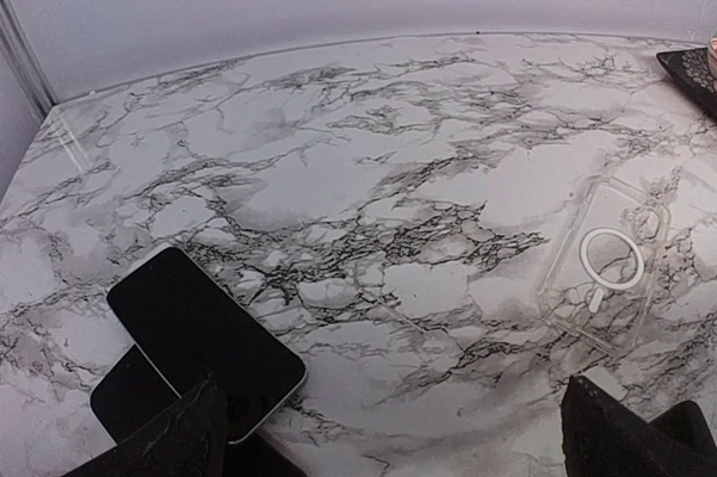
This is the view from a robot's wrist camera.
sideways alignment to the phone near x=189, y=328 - left: 129 millimetres
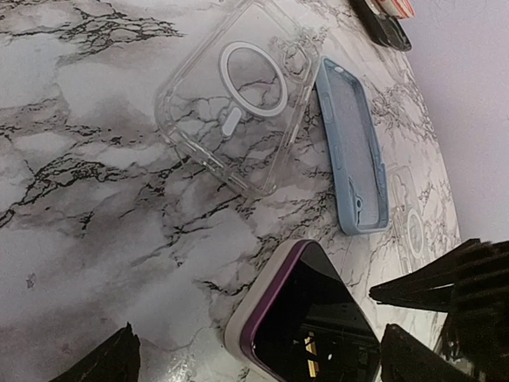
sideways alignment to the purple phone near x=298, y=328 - right: 20 millimetres
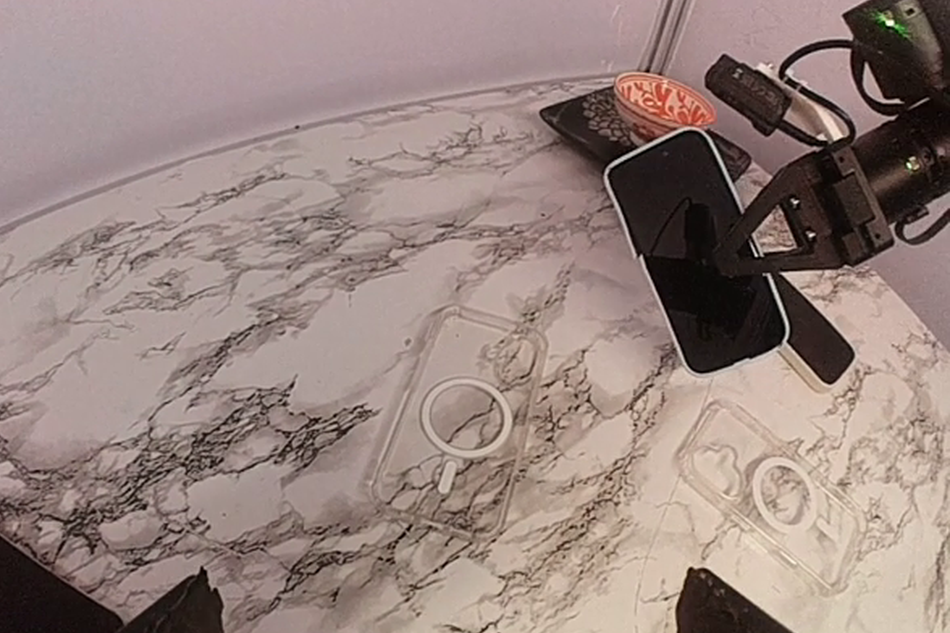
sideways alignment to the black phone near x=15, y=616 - left: 232 millimetres
